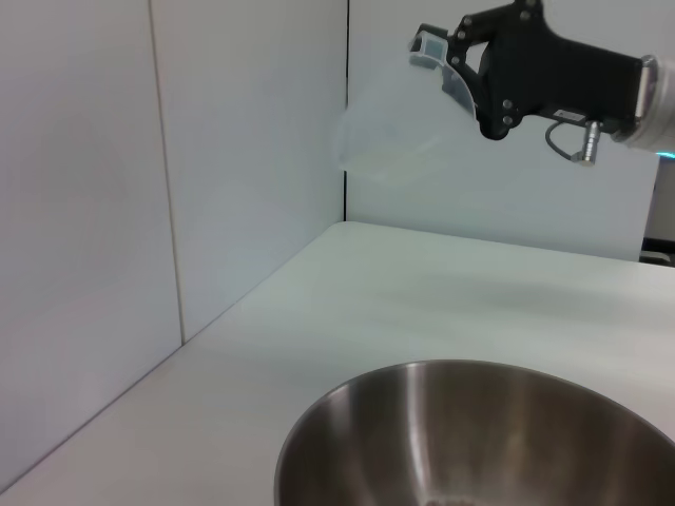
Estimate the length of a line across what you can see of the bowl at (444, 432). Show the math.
Actual size ≈ 20.4 cm
Edge pixels: (291, 433), (660, 433)
Apparent size = 660 − 291 = 369 px
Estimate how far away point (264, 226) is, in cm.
71.9
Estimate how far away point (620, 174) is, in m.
0.778
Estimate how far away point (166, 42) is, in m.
0.512
